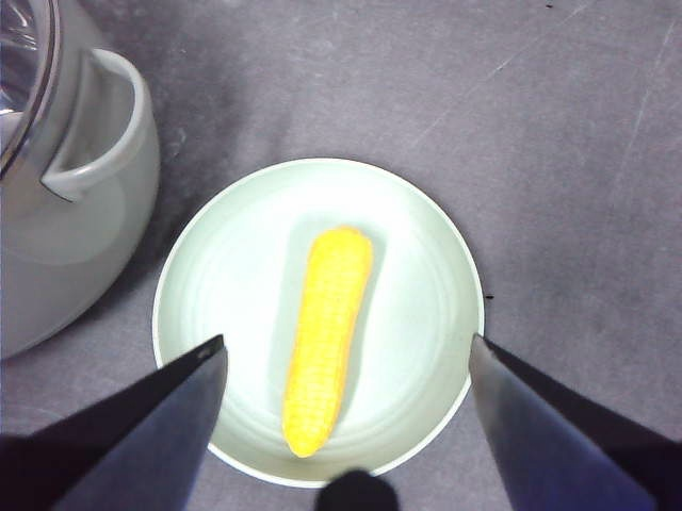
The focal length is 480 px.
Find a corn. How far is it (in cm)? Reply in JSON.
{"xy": [325, 331], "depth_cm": 27.5}
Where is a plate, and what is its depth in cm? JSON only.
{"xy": [426, 276], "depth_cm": 31.9}
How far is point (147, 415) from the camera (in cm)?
8.7
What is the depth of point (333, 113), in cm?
36.3
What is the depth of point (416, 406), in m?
0.291
